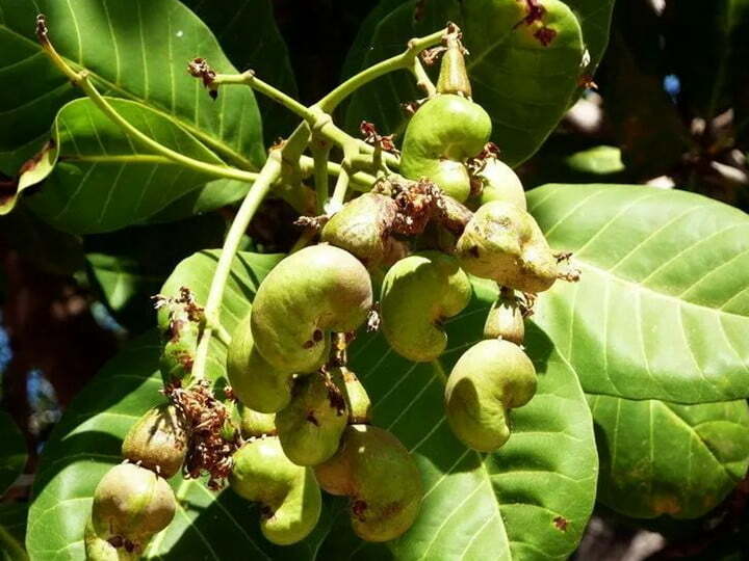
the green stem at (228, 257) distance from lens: 0.59 m
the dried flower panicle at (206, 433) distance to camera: 0.55 m
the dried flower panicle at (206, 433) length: 0.03 m
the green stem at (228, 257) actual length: 0.08 m
